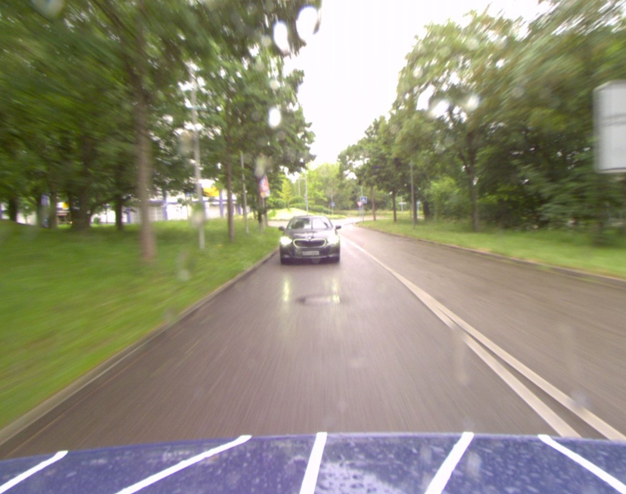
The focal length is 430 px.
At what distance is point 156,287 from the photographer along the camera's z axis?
914 centimetres

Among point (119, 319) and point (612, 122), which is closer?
point (119, 319)

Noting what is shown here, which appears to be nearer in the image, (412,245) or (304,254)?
(304,254)

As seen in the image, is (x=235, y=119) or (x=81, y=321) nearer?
(x=81, y=321)

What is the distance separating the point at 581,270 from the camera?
9.70 m

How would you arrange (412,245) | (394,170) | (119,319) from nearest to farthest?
1. (119,319)
2. (412,245)
3. (394,170)

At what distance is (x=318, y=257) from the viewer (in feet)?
43.6

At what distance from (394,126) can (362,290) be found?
1829 centimetres

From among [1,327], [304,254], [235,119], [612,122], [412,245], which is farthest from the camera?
[235,119]

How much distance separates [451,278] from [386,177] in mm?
29196

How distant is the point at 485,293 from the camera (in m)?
8.20

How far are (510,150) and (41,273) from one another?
27.6m

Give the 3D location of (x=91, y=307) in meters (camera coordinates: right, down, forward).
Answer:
(-3.62, 0.97, 7.26)

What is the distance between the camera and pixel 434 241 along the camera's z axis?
66.5 feet

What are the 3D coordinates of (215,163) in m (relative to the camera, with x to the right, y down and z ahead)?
(-5.63, -4.91, 25.04)

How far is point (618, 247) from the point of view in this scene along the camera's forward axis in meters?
13.5

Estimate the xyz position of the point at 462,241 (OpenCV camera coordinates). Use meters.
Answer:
(6.11, -0.24, 17.62)

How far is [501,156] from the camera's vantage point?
2958 cm

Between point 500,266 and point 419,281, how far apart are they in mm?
3466

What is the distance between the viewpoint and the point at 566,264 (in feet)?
33.9

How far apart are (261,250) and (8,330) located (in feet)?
38.4

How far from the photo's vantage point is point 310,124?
30044 mm

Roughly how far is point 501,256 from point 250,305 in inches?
347
